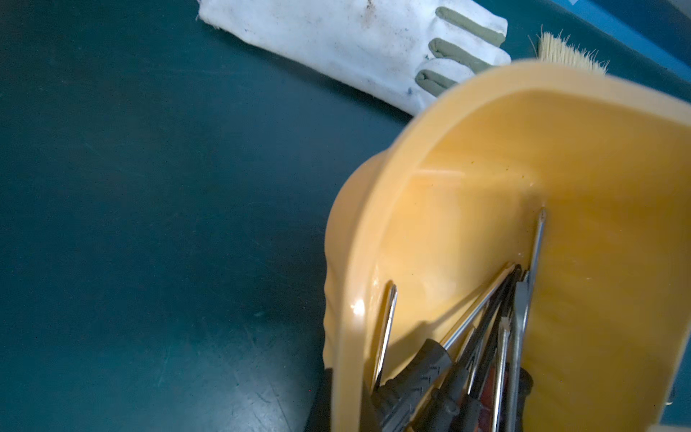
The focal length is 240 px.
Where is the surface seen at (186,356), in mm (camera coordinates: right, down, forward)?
(-84, 67, 131)

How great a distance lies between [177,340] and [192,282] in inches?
1.14

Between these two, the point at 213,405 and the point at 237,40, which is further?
the point at 237,40

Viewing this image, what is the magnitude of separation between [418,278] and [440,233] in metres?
0.03

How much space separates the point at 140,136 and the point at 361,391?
163 millimetres

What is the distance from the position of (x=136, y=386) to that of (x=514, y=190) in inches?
9.00

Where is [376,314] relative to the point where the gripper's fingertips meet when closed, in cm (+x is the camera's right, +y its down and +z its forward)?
(1.8, -0.5, 3.5)

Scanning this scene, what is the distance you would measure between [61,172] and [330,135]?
0.481 ft

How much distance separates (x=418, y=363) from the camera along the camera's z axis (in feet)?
0.40

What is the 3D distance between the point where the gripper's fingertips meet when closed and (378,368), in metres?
0.04

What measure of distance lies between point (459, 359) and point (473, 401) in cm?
2.0

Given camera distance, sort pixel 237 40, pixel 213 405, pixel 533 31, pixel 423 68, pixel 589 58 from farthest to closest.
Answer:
pixel 589 58
pixel 533 31
pixel 423 68
pixel 237 40
pixel 213 405

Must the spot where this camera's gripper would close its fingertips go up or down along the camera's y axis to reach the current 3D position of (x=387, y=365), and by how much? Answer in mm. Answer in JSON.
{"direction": "down", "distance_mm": 21}

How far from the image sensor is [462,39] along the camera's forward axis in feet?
0.65

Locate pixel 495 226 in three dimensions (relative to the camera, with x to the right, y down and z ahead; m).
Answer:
(0.091, 0.001, 0.144)

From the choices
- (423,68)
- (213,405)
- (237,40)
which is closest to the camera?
(213,405)

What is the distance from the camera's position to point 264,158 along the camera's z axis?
155mm

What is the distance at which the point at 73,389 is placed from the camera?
115 mm

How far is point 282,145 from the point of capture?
15.9 centimetres

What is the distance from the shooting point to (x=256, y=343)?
14.3cm

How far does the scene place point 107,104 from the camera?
131 mm

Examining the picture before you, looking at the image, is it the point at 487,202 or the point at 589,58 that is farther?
the point at 589,58

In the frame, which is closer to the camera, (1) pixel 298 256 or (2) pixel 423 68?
(1) pixel 298 256

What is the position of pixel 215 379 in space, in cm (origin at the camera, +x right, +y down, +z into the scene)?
(-7.1, 8.0, 13.4)

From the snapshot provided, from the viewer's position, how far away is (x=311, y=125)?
167 millimetres

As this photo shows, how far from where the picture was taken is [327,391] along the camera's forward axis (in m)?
0.08

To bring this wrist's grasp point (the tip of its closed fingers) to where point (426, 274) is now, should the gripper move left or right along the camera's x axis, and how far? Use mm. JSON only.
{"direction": "right", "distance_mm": 47}
